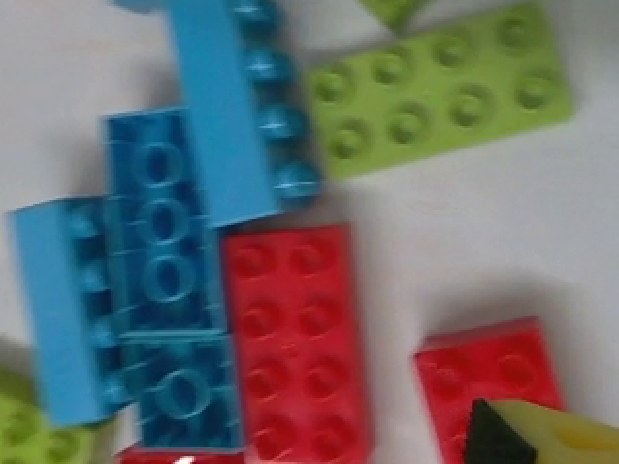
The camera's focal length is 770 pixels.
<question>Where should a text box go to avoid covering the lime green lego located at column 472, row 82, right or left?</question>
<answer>left</answer>
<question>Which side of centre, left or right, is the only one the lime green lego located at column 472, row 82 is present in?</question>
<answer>right</answer>
